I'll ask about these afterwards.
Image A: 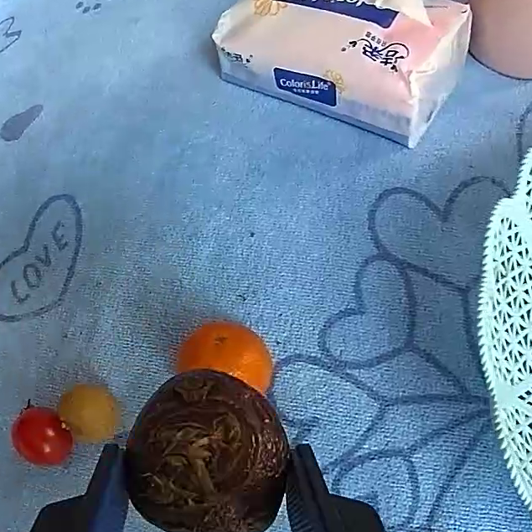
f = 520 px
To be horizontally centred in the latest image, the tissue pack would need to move left.
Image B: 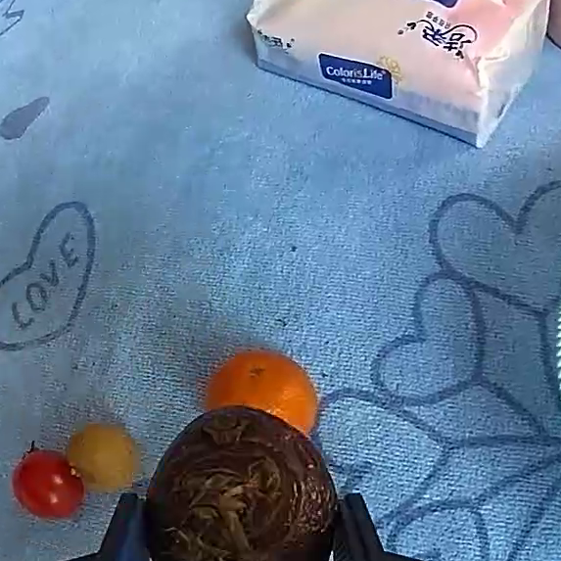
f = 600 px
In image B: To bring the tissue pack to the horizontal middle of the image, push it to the left.
